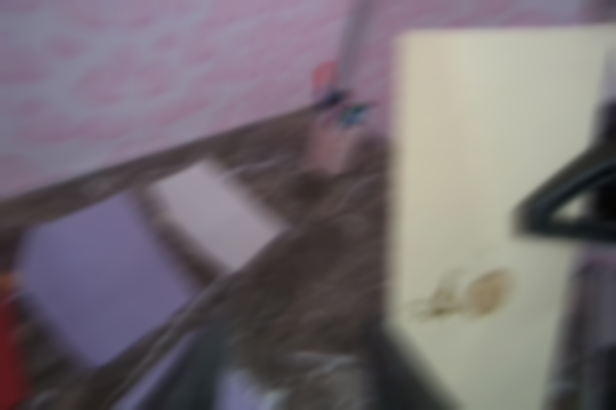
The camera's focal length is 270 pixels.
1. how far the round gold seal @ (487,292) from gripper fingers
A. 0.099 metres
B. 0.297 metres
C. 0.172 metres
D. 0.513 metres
A.
